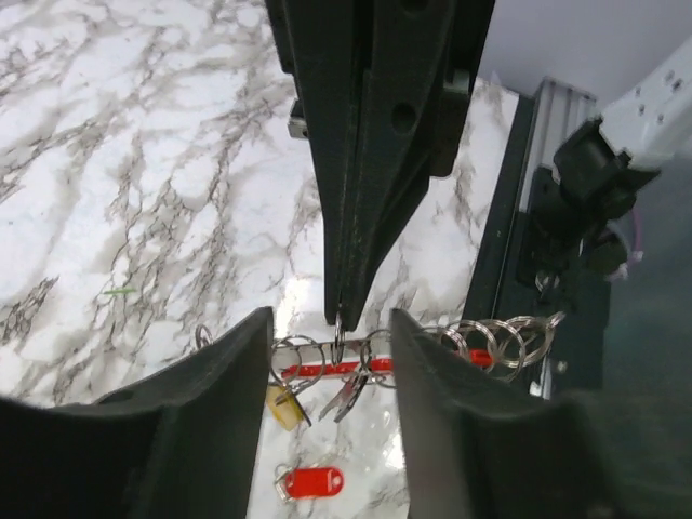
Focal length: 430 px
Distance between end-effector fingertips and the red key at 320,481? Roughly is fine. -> 25 cm.
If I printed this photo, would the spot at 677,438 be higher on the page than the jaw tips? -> No.
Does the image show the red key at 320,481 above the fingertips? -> No.
